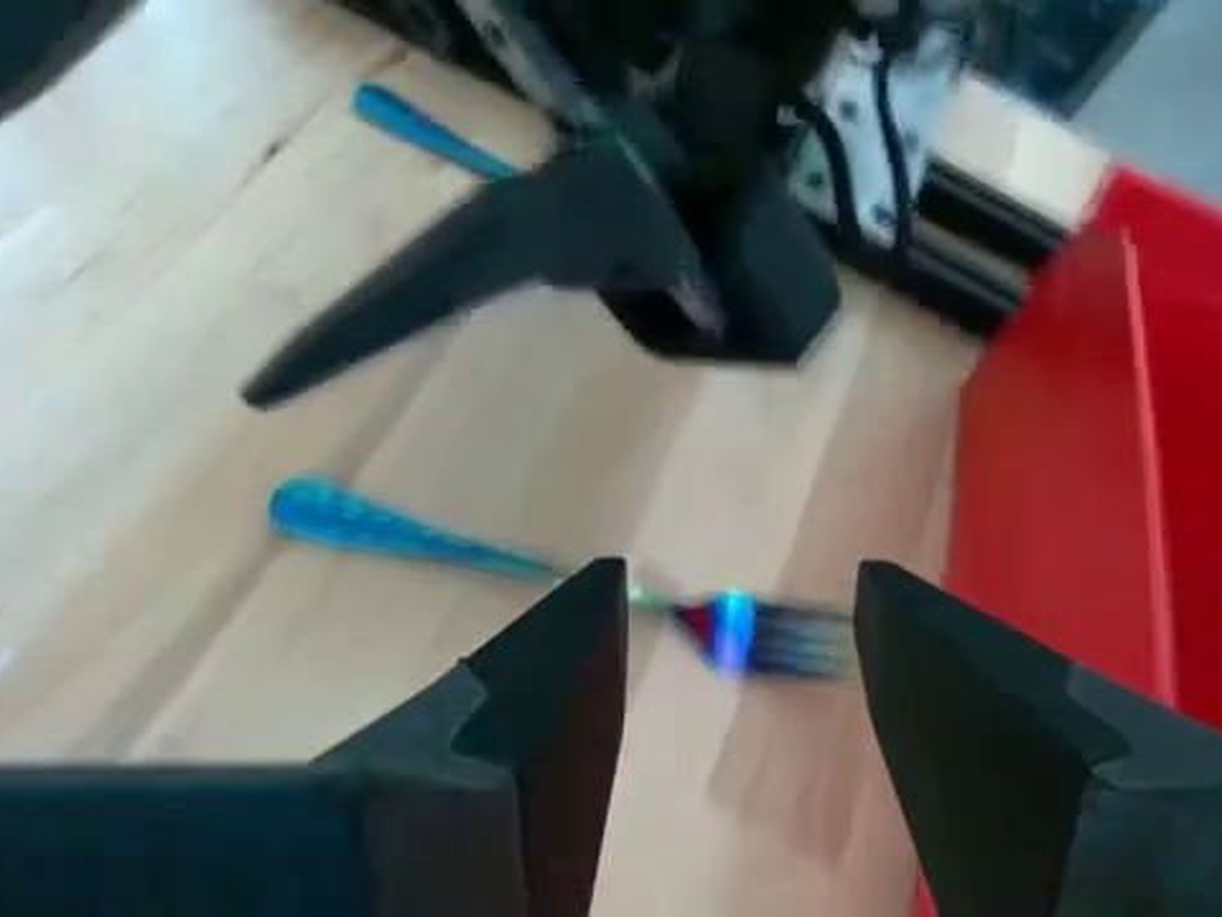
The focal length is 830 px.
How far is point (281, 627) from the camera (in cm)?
21.6
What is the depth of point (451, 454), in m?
0.254
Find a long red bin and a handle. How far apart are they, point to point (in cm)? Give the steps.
Long red bin: at (1210, 533), depth ≈ 28.9 cm
Handle: at (322, 513), depth ≈ 23.1 cm
Offset in the image plane ≈ 28.9 cm
Depth offset = 28.9 - 23.1 = 5.8 cm
Total distance = √(offset in the image plane² + depth offset²) = √(28.9² + 5.8²) = 29.5 cm
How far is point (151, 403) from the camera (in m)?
0.234
